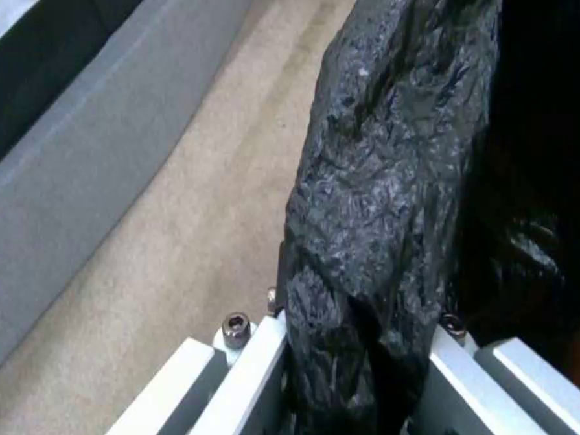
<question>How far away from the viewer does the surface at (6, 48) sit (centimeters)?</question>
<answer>37.7 centimeters.</answer>
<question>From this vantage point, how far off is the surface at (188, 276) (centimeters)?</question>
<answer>52.2 centimeters.</answer>
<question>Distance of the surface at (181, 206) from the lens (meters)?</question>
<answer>0.585 meters.</answer>
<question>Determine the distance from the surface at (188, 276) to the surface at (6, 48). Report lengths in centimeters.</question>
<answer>31.1 centimeters.</answer>
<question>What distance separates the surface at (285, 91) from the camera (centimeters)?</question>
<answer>69.0 centimeters.</answer>
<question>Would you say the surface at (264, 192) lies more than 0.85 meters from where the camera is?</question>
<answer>No.</answer>
